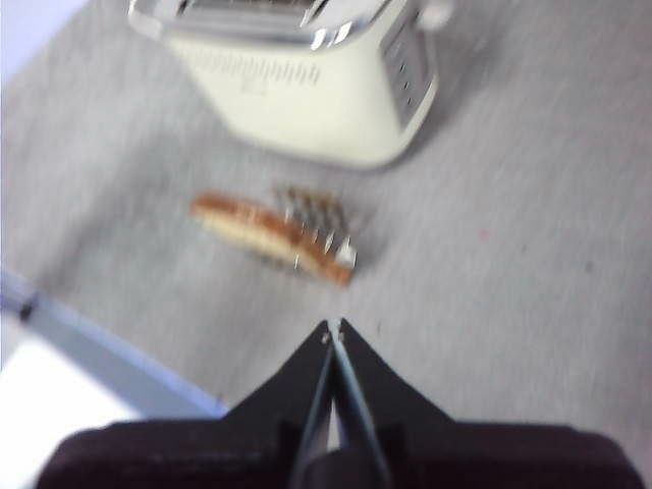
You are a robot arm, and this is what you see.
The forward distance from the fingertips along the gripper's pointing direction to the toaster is 312 mm.
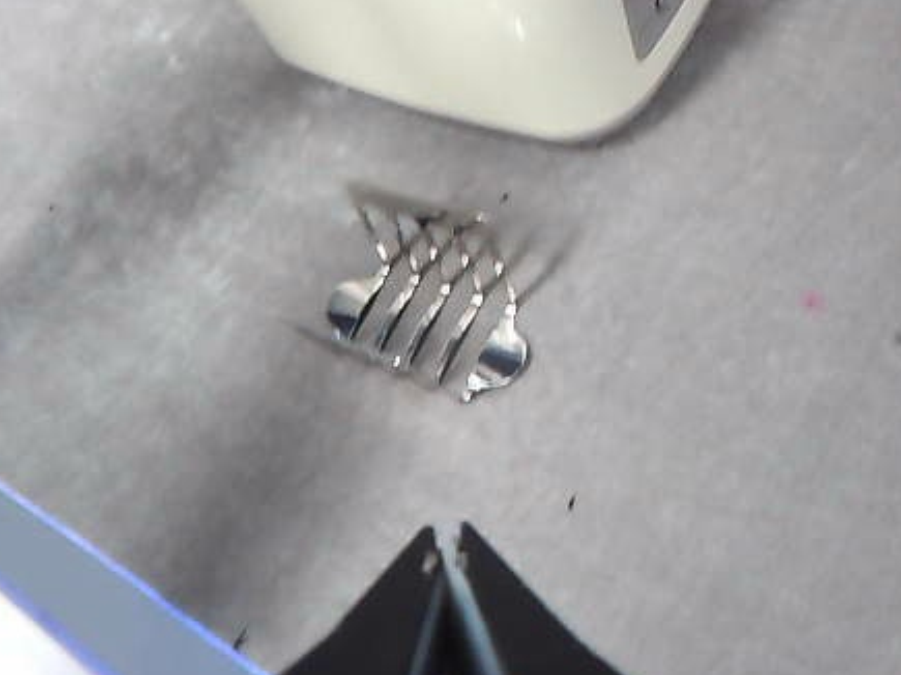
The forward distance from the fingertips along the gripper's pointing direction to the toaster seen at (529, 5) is 298 mm.
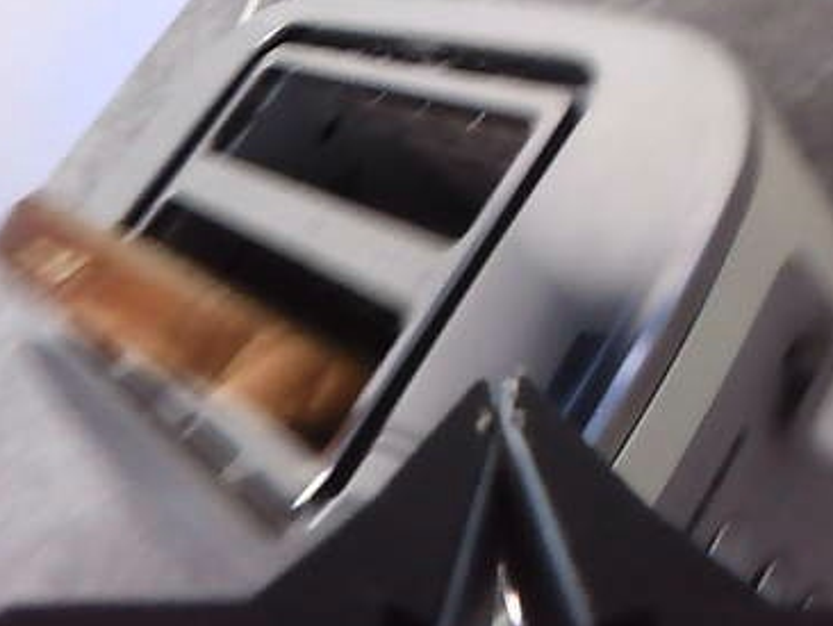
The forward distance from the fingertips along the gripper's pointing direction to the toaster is 97 mm.
